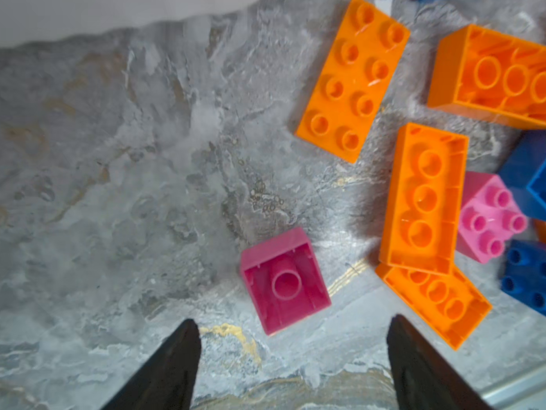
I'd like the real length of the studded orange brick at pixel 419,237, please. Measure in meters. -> 0.064 meters
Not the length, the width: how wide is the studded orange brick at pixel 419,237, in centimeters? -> 3.5 centimeters
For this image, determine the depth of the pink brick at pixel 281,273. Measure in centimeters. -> 12.1 centimeters
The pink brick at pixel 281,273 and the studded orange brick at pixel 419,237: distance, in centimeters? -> 7.0 centimeters
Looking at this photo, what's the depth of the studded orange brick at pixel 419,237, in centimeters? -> 13.0 centimeters
